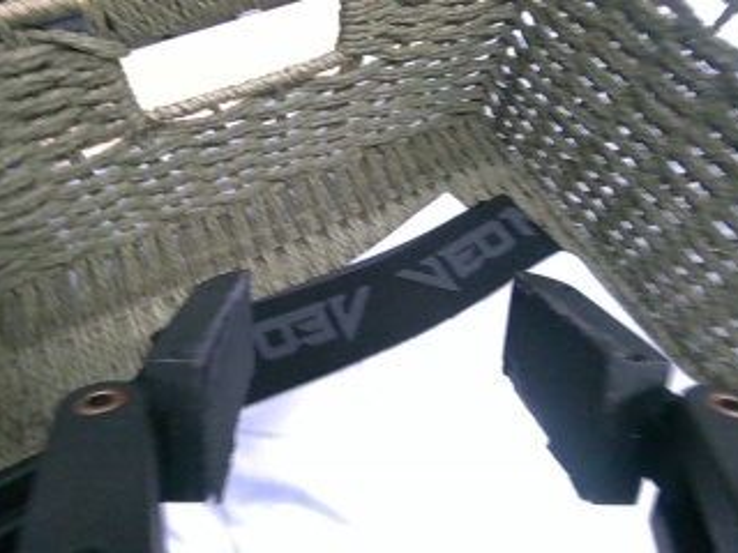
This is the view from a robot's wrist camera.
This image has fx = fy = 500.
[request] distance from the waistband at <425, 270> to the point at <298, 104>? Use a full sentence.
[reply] The estimated distance from the point at <298, 104> to the waistband at <425, 270> is 8.7 cm.
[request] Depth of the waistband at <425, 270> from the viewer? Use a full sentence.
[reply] From where the picture was taken, the waistband at <425, 270> is about 21.2 cm away.
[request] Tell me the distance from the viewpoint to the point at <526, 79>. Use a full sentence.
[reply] The estimated depth of the point at <526, 79> from the camera is 23.4 cm.
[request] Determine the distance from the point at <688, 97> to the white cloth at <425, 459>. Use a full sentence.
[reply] The vector from the point at <688, 97> to the white cloth at <425, 459> has a length of 15.3 cm.
